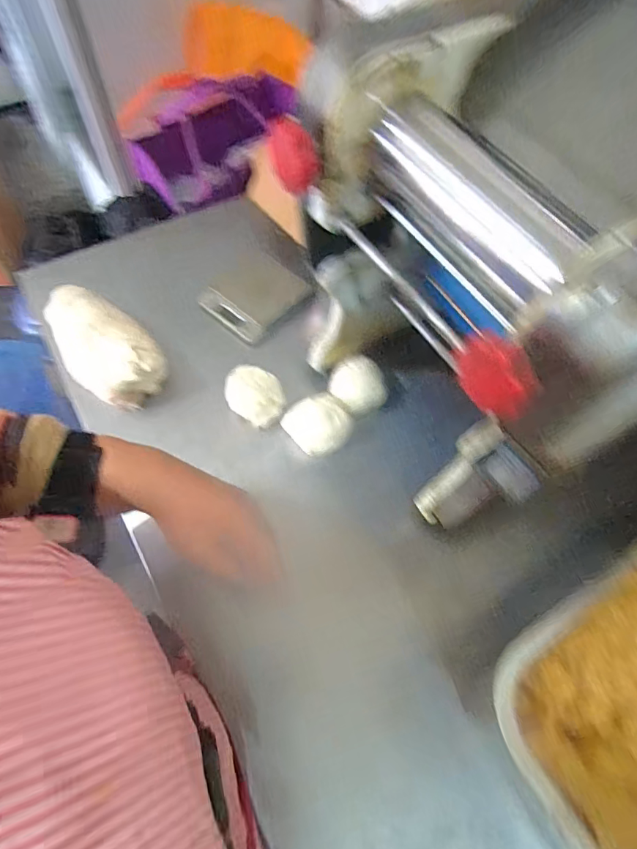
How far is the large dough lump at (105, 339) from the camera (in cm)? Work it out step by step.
Opposite edges: (45, 304), (160, 390)
Actual size ≈ 17.8 cm
Size in pixels = √((160 − 45)² + (390 − 304)²) = 144 px
Focal length ≈ 470 px
Distance = focal length × actual size / size in pixels = 470 × 17.8 / 144 = 58.1 cm
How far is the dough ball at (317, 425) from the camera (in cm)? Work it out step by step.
Opposite edges: (298, 402), (339, 449)
Actual size ≈ 7.6 cm
Size in pixels = √((339 − 298)² + (449 − 402)²) = 62 px
Distance = focal length × actual size / size in pixels = 470 × 7.6 / 62 = 57.6 cm
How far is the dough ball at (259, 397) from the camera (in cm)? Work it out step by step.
Opposite edges: (255, 366), (255, 428)
Actual size ≈ 7.4 cm
Size in pixels = 428 − 366 = 62 px
Distance = focal length × actual size / size in pixels = 470 × 7.4 / 62 = 56.1 cm
